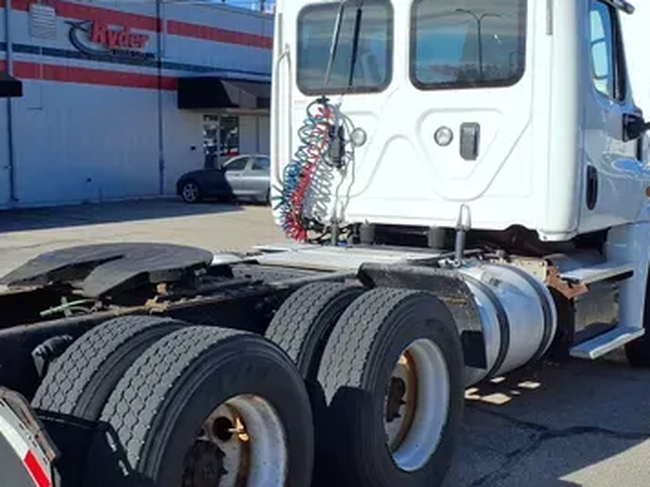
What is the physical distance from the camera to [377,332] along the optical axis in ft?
13.4

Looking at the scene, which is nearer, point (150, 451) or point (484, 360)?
point (150, 451)

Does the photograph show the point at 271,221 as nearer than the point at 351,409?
No

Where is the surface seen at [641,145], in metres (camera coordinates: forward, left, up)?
(7.38, -2.31, 0.72)

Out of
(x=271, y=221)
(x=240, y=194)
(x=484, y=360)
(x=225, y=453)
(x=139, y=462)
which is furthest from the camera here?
(x=240, y=194)

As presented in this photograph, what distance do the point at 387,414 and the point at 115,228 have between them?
1500 centimetres

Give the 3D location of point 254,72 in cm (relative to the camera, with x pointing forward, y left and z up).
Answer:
(3240, 234, 569)

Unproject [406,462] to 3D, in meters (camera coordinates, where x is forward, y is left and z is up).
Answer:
(4.41, -0.36, -0.98)

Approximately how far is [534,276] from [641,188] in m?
1.59

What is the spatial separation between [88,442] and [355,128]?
3.88 meters

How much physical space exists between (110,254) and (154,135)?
24.2 meters

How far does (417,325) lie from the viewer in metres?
4.31

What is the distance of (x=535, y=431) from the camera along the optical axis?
578 centimetres

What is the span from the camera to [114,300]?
428cm

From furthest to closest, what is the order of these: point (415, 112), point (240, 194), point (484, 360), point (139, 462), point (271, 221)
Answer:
point (240, 194) > point (271, 221) > point (415, 112) > point (484, 360) > point (139, 462)

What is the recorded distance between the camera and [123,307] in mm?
4211

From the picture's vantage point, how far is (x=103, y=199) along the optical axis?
26.5 m

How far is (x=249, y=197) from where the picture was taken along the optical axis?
25.7 meters

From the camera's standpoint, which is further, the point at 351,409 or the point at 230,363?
the point at 351,409

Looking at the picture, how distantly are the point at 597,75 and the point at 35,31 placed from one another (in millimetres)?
20207

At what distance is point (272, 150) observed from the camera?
6.82m

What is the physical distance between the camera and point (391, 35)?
6.29 metres

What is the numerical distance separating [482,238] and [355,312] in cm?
255
